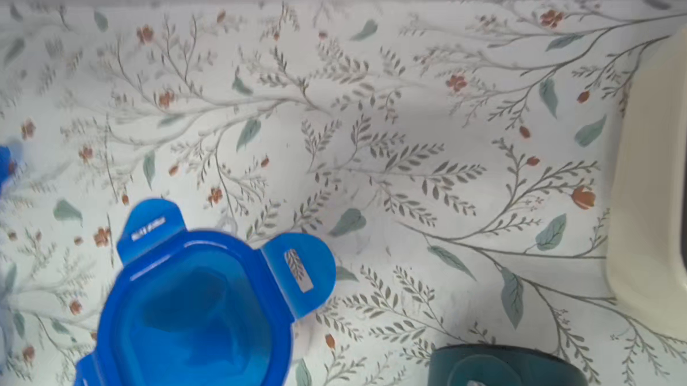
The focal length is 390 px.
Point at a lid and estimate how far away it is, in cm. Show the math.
Pixel: (182, 377)
Opposite edges: (99, 325), (286, 374)
Size in the image = sqrt((286 - 99)**2 + (374 - 325)**2) = 193 px
True size ~ 8.4 cm
Depth = focal length * true size / size in the image = 390 * 8.4 / 193 = 17.0 cm
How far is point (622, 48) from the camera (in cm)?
30.7
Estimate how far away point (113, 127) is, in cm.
37.3
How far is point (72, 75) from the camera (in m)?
0.394
